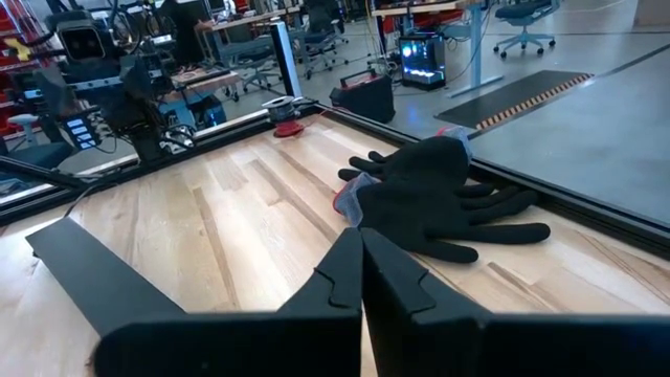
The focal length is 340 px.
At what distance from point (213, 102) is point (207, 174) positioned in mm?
2112

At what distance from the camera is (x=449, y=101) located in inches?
120.39

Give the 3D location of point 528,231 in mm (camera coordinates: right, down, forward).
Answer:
(177, 41, 306)

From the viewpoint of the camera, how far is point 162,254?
1.371 feet

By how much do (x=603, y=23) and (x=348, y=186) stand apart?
16.963 feet

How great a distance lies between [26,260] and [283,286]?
41.1 cm

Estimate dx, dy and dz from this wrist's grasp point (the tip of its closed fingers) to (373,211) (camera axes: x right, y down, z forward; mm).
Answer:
(32, 7, 258)

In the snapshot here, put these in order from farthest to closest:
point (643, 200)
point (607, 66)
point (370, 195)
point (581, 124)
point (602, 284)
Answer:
1. point (607, 66)
2. point (581, 124)
3. point (643, 200)
4. point (370, 195)
5. point (602, 284)

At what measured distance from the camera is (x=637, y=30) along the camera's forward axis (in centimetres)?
364.4

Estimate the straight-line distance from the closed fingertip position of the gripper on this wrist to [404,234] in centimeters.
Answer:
23.7

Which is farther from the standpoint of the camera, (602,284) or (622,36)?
(622,36)

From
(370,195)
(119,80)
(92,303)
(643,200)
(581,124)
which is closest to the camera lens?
(92,303)

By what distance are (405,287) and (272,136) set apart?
0.674 meters

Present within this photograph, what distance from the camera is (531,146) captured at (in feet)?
7.045

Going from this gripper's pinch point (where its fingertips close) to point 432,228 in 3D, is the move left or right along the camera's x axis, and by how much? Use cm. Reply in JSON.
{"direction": "right", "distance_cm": 8.6}

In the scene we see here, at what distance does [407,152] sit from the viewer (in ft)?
1.404

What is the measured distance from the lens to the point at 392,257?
81 mm

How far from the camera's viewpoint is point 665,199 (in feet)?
4.898

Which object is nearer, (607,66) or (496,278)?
(496,278)

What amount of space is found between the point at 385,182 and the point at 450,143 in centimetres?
8.7

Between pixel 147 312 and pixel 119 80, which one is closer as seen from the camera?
pixel 147 312

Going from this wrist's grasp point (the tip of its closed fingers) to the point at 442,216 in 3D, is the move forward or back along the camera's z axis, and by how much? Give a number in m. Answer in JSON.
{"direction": "forward", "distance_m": 0.229}

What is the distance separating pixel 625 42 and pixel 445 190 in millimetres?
4407

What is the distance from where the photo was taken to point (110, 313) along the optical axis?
27.9 centimetres

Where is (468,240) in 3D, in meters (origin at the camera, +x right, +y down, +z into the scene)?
(0.129, 0.051, 0.322)

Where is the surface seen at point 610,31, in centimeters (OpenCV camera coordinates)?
(317.0, -177.7, 382.4)

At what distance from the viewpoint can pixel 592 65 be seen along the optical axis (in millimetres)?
3054
